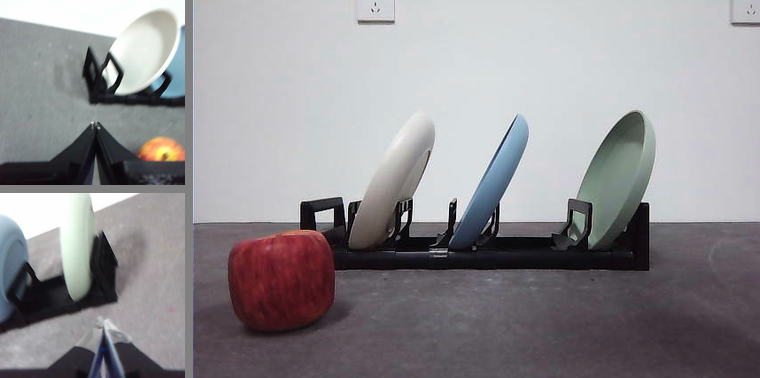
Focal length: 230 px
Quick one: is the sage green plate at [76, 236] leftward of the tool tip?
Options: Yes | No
Yes
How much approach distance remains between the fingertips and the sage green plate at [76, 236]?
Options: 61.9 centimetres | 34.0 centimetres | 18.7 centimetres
18.7 centimetres
